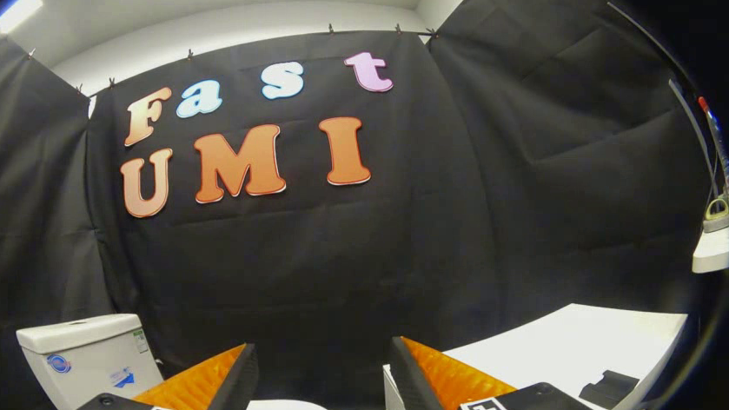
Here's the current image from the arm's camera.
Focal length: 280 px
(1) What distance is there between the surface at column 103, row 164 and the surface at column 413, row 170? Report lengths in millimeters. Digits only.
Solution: 1768
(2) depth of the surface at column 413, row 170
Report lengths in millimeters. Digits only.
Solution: 1254
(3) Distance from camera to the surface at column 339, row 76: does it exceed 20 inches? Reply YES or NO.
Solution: YES
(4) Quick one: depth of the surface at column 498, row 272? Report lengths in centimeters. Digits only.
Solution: 118.1
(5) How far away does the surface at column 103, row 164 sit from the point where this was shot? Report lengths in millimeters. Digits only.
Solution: 1106
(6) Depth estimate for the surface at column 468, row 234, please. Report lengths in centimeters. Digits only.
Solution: 120.6
